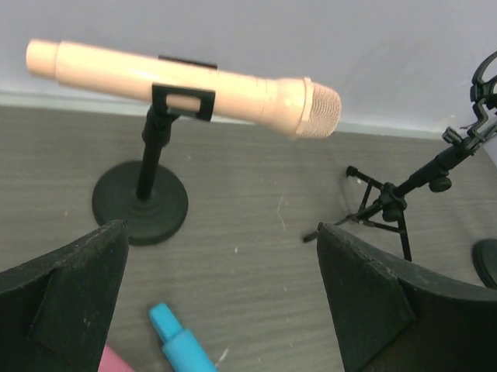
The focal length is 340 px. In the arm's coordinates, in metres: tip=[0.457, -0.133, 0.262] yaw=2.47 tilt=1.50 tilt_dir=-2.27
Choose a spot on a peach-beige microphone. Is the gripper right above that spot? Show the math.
Peach-beige microphone: at (292, 105)
Spot straight below the gripper: (149, 338)
Gap right in the image ≈ 0.059 m
Gap up in the image ≈ 0.122 m
Image right, in the arm's axes = (cos(yaw), sin(yaw)) = (cos(2.47), sin(2.47)) = (-0.783, 0.622)
Image up, in the arm's axes = (-sin(yaw), cos(yaw)) = (-0.622, -0.783)
Move = gap right * image right + gap up * image up = 0.059 * (-0.783, 0.622) + 0.122 * (-0.622, -0.783) = (-0.122, -0.059) m
Goal = tip + move = (0.457, -0.133) + (-0.122, -0.059) = (0.335, -0.192) m
Length of the move = sqrt((-0.122)^2 + (-0.059)^2) = 0.136 m
Lined up (within 0.02 m)? 0.136 >= 0.02, so no
